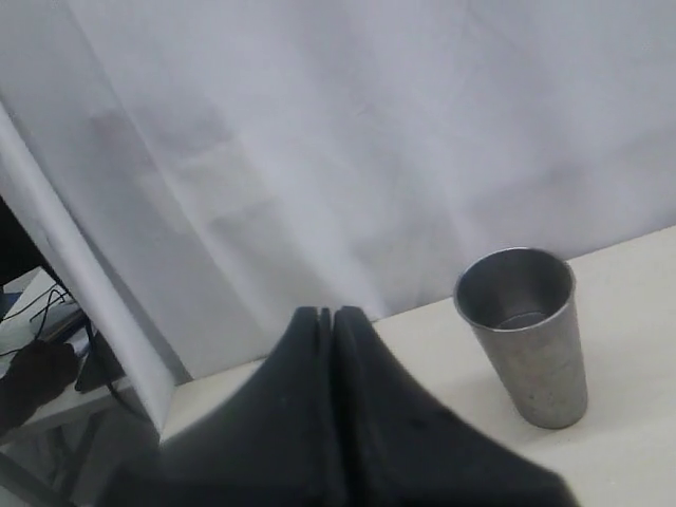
white curtain in frame:
Yes
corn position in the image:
Not in view
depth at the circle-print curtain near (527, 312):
Not found
